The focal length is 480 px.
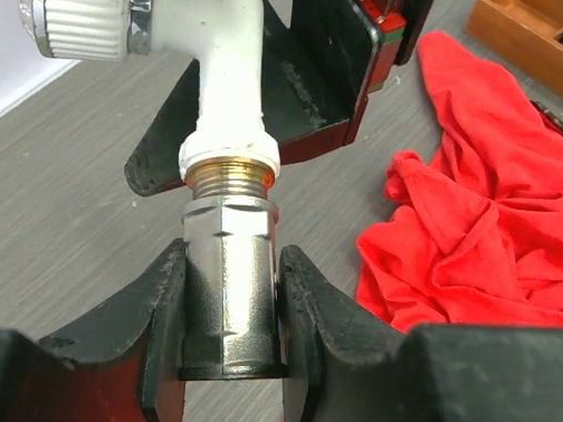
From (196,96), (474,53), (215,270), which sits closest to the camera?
(215,270)

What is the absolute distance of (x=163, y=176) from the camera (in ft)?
0.49

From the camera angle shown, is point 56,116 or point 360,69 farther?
point 56,116

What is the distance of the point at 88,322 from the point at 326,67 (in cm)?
12.0

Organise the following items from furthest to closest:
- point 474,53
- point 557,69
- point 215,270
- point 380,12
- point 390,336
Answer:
point 474,53, point 557,69, point 380,12, point 215,270, point 390,336

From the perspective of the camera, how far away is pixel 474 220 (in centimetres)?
41.2

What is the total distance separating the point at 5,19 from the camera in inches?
19.27

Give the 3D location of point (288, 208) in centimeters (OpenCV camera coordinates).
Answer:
(0.6, -0.3, 46.8)

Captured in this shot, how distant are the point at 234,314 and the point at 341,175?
38.4 centimetres

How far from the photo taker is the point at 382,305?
0.40 metres

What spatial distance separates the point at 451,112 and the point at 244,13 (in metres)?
0.39

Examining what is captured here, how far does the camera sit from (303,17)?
0.17 metres

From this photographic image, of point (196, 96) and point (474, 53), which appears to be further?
point (474, 53)

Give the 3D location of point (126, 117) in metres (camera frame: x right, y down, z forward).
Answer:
(-0.175, -0.105, 0.528)

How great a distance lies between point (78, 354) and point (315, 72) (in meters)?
0.14

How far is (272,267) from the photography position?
0.12 metres

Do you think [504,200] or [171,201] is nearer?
[504,200]

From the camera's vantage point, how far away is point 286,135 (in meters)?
0.16

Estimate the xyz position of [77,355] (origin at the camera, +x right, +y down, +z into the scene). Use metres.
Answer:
(-0.028, 0.020, 0.064)

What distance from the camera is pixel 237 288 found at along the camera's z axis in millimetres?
115

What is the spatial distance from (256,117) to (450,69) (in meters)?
0.45

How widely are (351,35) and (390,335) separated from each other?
0.319ft

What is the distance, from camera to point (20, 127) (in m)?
0.52
